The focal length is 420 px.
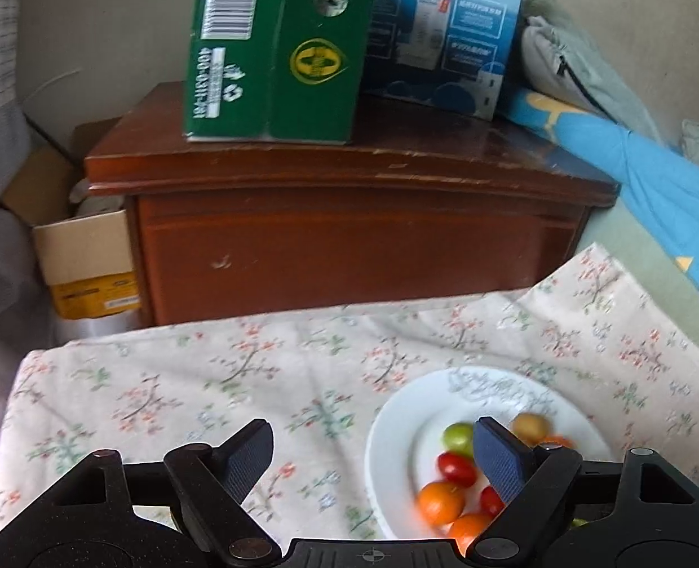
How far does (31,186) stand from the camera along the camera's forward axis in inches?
15.90

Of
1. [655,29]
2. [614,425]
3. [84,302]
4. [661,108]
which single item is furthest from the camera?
[661,108]

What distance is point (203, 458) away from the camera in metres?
0.096

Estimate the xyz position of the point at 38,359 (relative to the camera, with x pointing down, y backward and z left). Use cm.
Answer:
(5.6, -28.5, 26.9)

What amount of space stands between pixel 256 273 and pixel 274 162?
0.101 metres

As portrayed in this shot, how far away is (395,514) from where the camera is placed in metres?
0.225

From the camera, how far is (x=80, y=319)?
43.9cm

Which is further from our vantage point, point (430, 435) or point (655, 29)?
point (655, 29)

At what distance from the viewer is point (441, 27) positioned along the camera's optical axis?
1.483 feet

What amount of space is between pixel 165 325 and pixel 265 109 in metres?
0.199

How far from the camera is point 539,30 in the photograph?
0.394 m

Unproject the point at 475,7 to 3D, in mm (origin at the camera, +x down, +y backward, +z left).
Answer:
(-352, -429, -149)

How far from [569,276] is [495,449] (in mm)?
349

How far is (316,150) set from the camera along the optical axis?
0.272m

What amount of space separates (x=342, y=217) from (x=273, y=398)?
0.485 feet

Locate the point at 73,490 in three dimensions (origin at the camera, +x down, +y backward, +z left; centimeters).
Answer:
(4.3, -7.0, 6.2)

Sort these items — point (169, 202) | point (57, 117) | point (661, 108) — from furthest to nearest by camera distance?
point (661, 108), point (57, 117), point (169, 202)

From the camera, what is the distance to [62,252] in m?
0.379

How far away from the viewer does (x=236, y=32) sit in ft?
0.723

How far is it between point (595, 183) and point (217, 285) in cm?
36.9

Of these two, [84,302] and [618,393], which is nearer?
[618,393]

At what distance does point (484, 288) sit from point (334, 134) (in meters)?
0.241
